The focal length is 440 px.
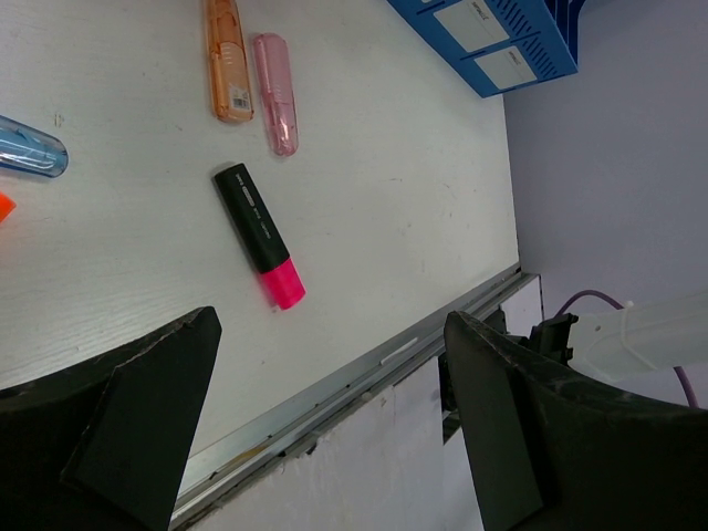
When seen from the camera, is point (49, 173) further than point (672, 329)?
No

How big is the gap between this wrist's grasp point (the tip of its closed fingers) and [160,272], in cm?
14.9

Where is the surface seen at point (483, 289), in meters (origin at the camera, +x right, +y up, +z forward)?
(0.198, -0.028, 0.620)

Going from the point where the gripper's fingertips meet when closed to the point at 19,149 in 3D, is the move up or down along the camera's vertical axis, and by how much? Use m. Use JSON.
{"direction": "up", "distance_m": 0.071}

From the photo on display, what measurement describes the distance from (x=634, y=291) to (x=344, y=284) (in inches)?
22.77

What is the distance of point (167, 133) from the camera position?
0.259m

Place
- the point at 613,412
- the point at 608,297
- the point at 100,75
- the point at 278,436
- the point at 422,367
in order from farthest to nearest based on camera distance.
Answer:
the point at 608,297 > the point at 422,367 > the point at 278,436 > the point at 100,75 > the point at 613,412

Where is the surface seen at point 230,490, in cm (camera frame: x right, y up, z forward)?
(-7.9, -15.2, 29.6)

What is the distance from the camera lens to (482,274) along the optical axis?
617 mm

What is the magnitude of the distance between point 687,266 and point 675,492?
777 mm

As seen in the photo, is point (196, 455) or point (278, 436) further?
point (278, 436)

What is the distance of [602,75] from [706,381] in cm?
49.5

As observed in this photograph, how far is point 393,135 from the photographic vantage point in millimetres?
444

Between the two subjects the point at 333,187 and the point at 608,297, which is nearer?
the point at 333,187

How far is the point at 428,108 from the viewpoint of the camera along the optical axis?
500mm

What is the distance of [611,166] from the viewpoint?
2.247 ft

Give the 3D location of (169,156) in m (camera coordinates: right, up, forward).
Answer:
(-0.106, 0.068, 0.260)

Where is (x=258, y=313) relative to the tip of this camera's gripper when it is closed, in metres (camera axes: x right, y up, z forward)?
(-0.057, -0.015, 0.161)

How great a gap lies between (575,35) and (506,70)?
98 mm

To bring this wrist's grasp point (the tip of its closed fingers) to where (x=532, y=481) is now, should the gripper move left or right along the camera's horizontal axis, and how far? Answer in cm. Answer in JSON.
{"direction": "right", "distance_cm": 4.0}

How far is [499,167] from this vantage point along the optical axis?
2.195ft

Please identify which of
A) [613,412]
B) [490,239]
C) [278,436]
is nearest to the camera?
[613,412]

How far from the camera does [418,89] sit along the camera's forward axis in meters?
0.484

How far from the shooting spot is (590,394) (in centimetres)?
7.5

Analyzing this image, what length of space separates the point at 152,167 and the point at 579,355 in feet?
1.445

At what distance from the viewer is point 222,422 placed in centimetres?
28.6

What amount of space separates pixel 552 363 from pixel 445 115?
49.0cm
